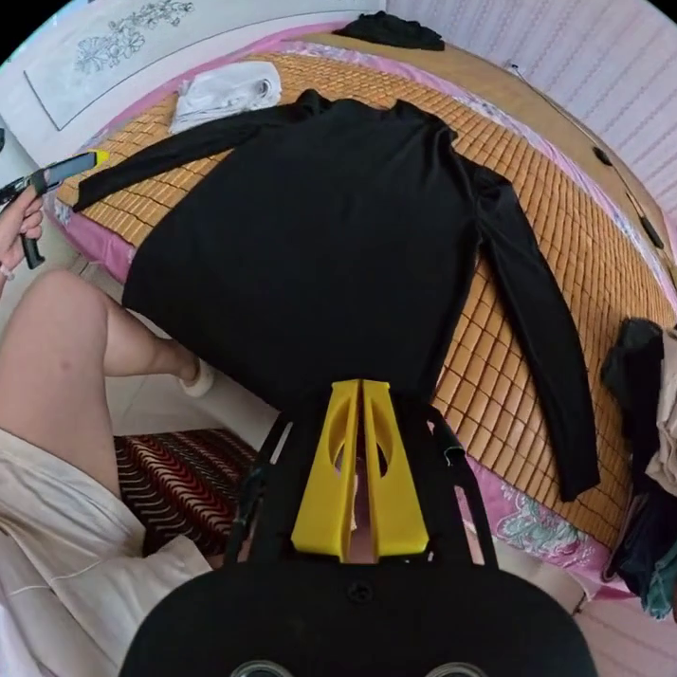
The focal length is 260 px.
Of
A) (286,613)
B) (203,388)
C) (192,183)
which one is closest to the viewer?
(286,613)

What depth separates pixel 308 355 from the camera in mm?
315

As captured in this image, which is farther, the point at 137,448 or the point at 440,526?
the point at 137,448

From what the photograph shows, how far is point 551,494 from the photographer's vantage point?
0.27m

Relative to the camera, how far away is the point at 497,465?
284 mm

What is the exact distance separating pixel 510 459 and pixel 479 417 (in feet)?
0.26

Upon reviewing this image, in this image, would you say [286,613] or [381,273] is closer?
[286,613]

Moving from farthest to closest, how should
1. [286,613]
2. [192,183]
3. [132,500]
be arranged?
1. [192,183]
2. [132,500]
3. [286,613]

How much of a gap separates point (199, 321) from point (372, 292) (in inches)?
9.04

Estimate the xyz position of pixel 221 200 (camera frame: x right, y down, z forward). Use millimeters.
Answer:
(-183, -220, 372)

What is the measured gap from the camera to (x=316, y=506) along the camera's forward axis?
60 mm

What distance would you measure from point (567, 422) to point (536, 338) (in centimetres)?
14.1

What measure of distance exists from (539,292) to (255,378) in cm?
45.3

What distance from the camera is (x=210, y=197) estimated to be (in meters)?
0.37

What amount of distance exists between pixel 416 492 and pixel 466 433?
283 mm

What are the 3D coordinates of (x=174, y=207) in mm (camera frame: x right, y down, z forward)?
(-266, -222, 368)

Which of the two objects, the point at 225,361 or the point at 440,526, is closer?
the point at 440,526

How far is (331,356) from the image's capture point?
1.035 ft

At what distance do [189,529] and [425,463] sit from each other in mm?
368

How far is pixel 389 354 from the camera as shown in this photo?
12.59 inches

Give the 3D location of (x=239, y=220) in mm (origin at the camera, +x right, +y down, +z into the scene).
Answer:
(-146, -176, 364)

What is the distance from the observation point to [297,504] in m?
0.06

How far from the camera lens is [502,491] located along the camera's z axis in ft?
0.91
